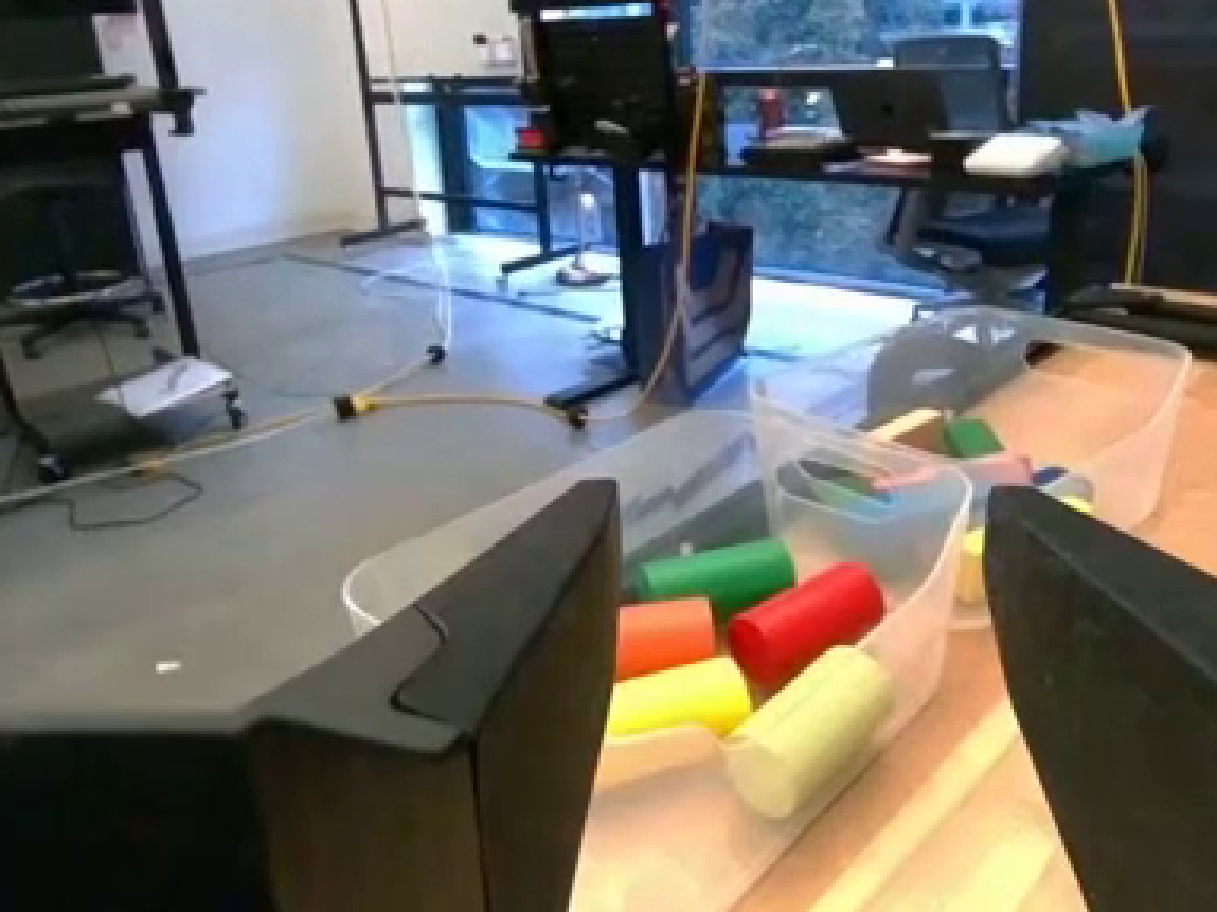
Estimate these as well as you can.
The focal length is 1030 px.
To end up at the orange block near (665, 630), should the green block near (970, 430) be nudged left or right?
left
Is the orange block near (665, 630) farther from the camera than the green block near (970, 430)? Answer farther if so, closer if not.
closer
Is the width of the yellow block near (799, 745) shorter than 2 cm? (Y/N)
N.
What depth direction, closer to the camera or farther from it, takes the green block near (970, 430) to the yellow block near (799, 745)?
closer
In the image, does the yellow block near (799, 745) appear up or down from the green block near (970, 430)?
down
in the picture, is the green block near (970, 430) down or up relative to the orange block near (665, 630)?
up
